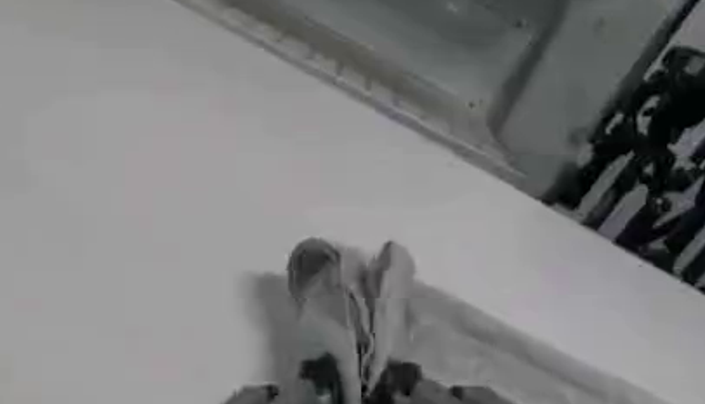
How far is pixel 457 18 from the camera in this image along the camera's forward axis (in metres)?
1.307

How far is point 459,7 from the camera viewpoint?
129.5 centimetres

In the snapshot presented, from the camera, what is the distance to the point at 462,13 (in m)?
1.300

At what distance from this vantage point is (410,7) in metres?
1.304

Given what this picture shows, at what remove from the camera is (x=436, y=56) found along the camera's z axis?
1282mm

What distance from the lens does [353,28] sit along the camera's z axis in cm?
123.2
